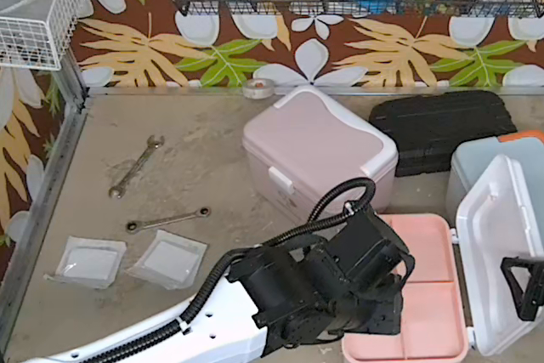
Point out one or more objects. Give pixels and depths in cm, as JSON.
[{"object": "large steel wrench", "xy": [115, 191], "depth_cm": 108.3}, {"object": "black plastic case", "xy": [423, 143], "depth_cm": 98.2}, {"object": "small steel wrench", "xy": [132, 228], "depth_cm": 103.7}]
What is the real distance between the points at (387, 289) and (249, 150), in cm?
38.5
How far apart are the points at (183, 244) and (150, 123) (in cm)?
29.6
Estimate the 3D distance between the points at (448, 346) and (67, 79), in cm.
89.2
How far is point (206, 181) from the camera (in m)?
1.103
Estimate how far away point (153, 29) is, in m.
1.160
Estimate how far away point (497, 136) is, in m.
0.957
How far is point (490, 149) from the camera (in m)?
0.953
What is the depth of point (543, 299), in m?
0.637
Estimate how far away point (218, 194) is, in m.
1.087
